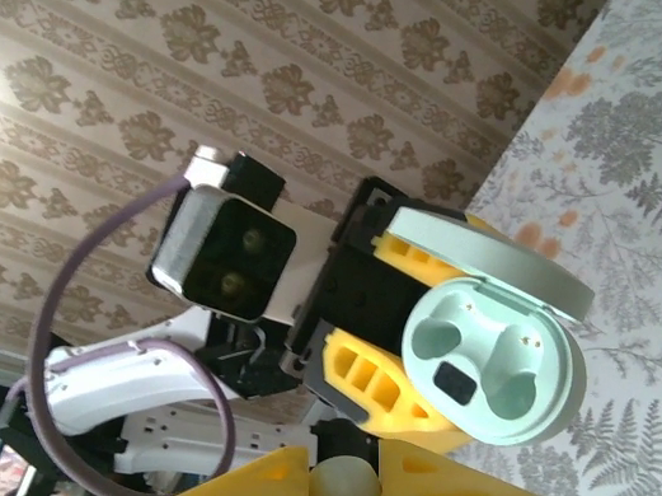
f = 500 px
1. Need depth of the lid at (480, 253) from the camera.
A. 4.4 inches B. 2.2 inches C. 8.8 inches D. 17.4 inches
A. 4.4 inches
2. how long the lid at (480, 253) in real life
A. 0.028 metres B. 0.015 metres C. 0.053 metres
C. 0.053 metres
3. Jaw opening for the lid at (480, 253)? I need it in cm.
1.0 centimetres
